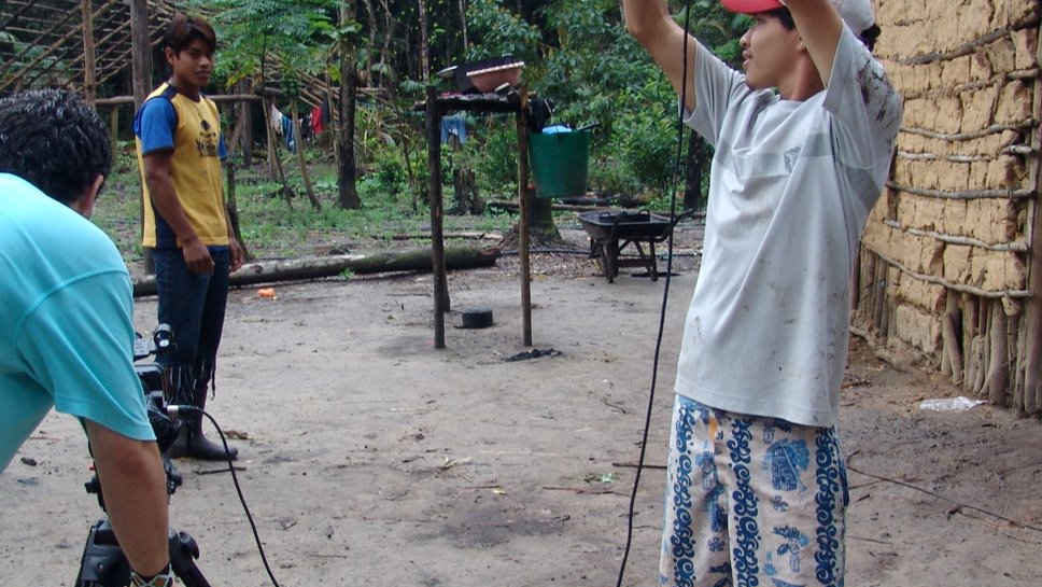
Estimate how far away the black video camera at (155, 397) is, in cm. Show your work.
Opposite edges: (154, 330), (165, 454)
Real size: about 25.2 cm
Size in pixels = sqrt((165 - 154)^2 + (454 - 330)^2) = 124 px
Focal length: about 1250 px
Distance from the camera = focal length * real size / size in pixels = 1250 * 25.2 / 124 = 254.0 cm
